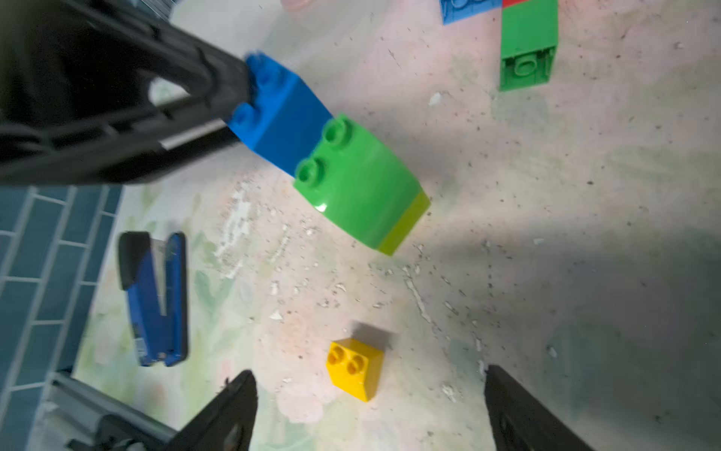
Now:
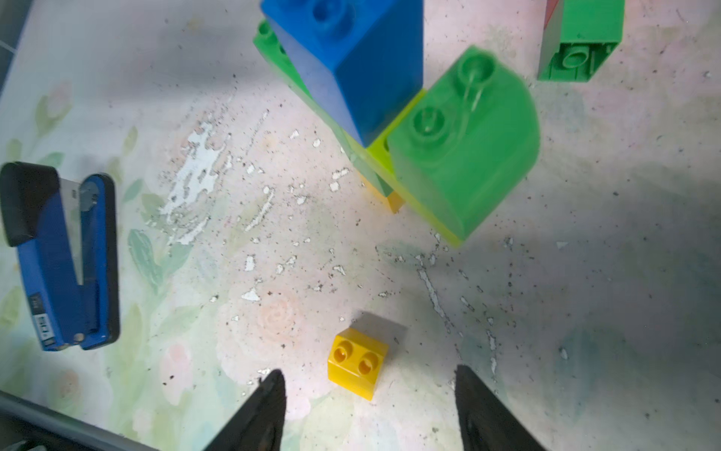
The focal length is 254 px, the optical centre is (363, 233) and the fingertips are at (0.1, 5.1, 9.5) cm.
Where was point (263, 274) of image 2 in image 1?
[284, 296]
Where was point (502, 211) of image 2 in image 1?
[477, 217]
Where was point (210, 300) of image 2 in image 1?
[247, 322]
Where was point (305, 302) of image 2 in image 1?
[315, 317]
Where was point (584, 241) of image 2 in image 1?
[561, 234]
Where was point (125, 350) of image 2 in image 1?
[192, 367]
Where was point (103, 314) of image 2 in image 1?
[178, 337]
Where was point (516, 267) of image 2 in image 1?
[495, 268]
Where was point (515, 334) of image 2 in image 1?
[500, 334]
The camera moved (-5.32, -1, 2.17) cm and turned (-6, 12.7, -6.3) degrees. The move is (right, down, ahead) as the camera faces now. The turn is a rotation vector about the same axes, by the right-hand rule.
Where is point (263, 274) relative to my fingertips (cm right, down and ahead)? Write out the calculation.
Match in image 1: (284, 296)
Lens distortion: small
Without the rotation = (284, 296) rotated by (6, -12.7, 6.3) degrees = (213, 260)
Disparity in x = 213 - 263 = -50 px
Pixels from centre = 213 - 363 = -150 px
Depth = (focal length * move right - pixels from centre * move ahead) / disparity = (254 * (-5.32) - (-150) * 2.17) / (-50) = (-1351.28 - (-325.5)) / (-50) = -1025.78 / (-50) = 20.5 cm
Right of the camera ≈ -8.1 cm
Down from the camera ≈ 3.1 cm
Offset = (right, down, depth) - fingertips = (-8.1, 3.1, 20.5) - (0.1, 5.1, 9.5) = (-8.2, -2.0, 11.0) cm
Would closing now pinch that exact spot? no
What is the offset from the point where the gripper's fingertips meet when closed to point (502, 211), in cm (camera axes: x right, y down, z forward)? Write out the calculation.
Match in image 1: (477, 217)
Lens distortion: small
Without the rotation = (477, 217) rotated by (6, -12.7, 6.3) degrees = (418, 201)
Disparity in x = 418 - 502 = -84 px
Pixels from centre = 418 - 363 = 55 px
Depth = (focal length * move right - pixels from centre * move ahead) / disparity = (254 * (-5.32) - 55 * 2.17) / (-84) = (-1351.28 - 119.35) / (-84) = -1470.63 / (-84) = 17.5 cm
Right of the camera = (x - centre x) * depth / focal length = (502 - 363) * 17.5 / 254 = 9.6 cm
Down from the camera = (y - centre y) * depth / focal length = (211 - 233) * 17.5 / 254 = -1.5 cm
Offset = (right, down, depth) - fingertips = (9.6, -1.5, 17.5) - (0.1, 5.1, 9.5) = (9.5, -6.6, 8.0) cm
Would closing now pinch that exact spot? no
